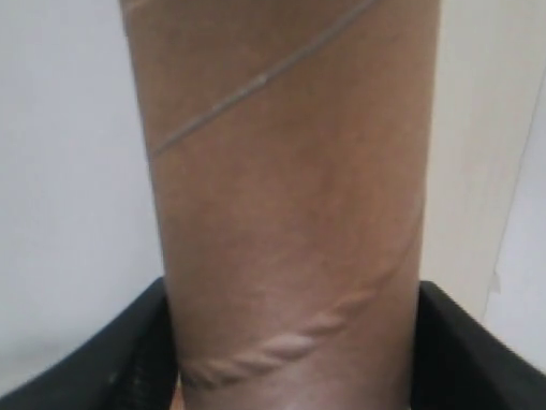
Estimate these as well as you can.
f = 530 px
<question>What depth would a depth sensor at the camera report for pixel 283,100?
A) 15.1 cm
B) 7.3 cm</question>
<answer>B) 7.3 cm</answer>
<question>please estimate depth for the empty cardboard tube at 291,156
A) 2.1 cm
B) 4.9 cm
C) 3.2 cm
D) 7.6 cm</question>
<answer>D) 7.6 cm</answer>
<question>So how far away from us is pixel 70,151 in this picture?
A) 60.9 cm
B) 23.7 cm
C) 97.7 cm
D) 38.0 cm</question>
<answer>B) 23.7 cm</answer>
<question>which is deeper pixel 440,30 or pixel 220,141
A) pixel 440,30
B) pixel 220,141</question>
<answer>A) pixel 440,30</answer>
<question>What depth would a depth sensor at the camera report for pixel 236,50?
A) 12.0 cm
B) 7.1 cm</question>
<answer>B) 7.1 cm</answer>
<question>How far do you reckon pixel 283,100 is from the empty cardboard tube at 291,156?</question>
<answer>0.8 cm</answer>
